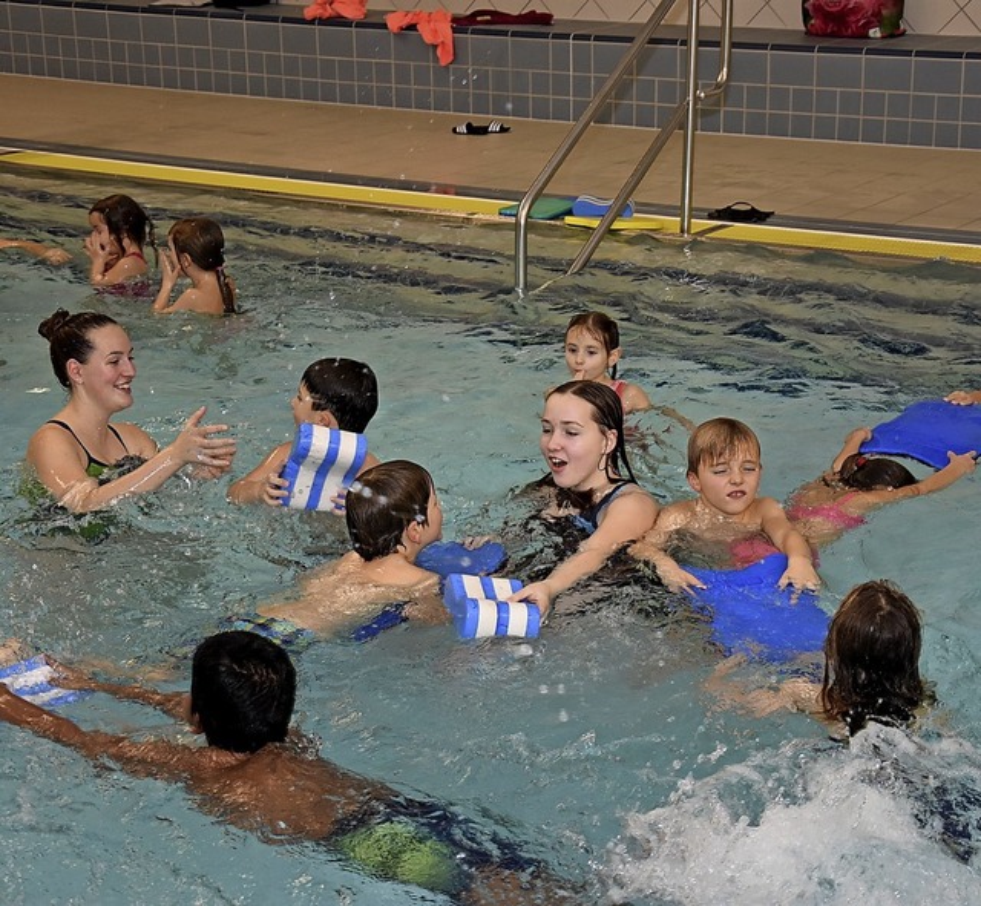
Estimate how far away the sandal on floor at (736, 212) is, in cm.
803.1
